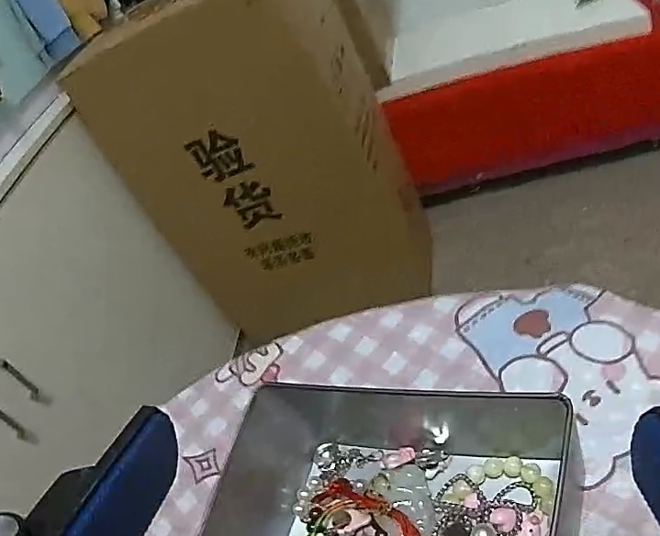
**Question:** How much further from the lens than the curved white cabinet at (x=55, y=298) is pixel (x=175, y=322)? Roughly is fine.
**Answer:** about 11 in

**Question:** Distance from camera: which is greater, the silver metal tin at (x=257, y=482) or the tall cardboard box at (x=257, y=134)?
**Answer:** the tall cardboard box

**Question:** Tell me which of pixel (x=365, y=203) and pixel (x=641, y=150) sits nearer to the lens.
**Answer:** pixel (x=365, y=203)

**Question:** Seen from the camera, which is farther off, pixel (x=100, y=306) or pixel (x=587, y=229)?
**Answer:** pixel (x=587, y=229)

**Question:** What's the distance to the red-sided bench at (x=542, y=96) from the camera position? Roughly is fine.
**Answer:** about 46 in

**Question:** Depth of pixel (x=448, y=278) from the viewer? Roughly is fine.
**Answer:** about 52 in

**Question:** Could you estimate how far pixel (x=642, y=245) is from the camera? Roughly is fine.
**Answer:** about 44 in

